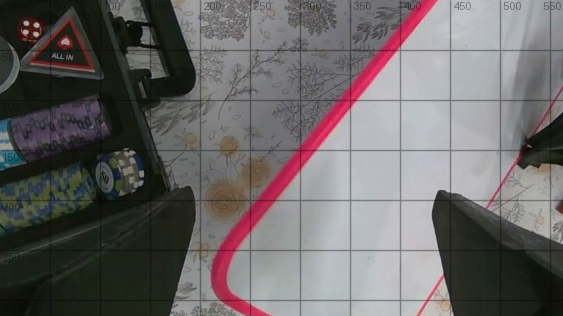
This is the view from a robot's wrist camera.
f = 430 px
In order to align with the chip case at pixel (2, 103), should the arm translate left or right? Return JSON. {"estimate": "left"}
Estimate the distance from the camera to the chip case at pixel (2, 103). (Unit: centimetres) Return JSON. {"estimate_cm": 35.6}
